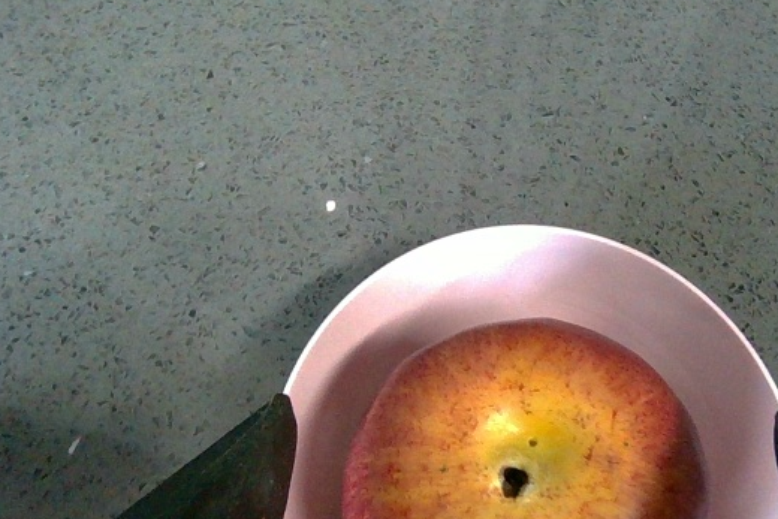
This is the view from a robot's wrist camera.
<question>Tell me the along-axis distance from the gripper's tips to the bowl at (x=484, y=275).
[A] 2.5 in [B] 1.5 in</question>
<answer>A</answer>
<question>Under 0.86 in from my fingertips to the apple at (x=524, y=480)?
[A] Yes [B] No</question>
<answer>A</answer>
